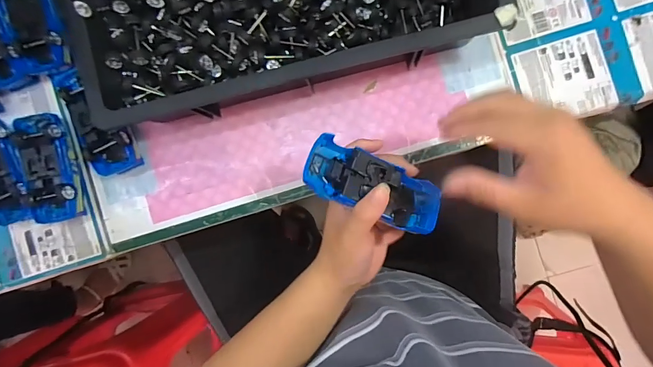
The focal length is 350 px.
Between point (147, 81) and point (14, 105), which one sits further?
point (14, 105)

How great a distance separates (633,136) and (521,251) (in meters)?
0.482

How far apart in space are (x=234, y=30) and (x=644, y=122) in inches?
41.19

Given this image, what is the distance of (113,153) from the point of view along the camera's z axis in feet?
1.575

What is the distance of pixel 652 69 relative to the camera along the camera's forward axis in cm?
41.4

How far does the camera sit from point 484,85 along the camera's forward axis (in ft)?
1.411

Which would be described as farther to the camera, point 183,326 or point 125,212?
point 183,326

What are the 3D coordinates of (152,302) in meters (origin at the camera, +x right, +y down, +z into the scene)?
(-0.555, 0.381, 1.176)

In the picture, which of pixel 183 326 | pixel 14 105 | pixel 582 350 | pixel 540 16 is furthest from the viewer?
pixel 183 326

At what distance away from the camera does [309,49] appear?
0.399 m

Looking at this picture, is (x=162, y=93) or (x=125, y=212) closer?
(x=162, y=93)

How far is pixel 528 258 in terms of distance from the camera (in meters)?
1.127

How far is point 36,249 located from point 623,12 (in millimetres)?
815

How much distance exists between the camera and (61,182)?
454mm

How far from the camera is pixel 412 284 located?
43.6 centimetres

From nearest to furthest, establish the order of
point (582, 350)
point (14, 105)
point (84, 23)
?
point (84, 23) → point (14, 105) → point (582, 350)

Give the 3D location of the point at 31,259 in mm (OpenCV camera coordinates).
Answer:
(-389, 101, 496)

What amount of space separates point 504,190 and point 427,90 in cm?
22.1

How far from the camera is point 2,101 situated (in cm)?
50.2

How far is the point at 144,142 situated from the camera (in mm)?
478

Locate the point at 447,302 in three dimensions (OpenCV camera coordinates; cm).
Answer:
(13.8, 13.5, 39.0)

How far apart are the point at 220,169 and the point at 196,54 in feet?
0.457

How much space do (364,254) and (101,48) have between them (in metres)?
0.357
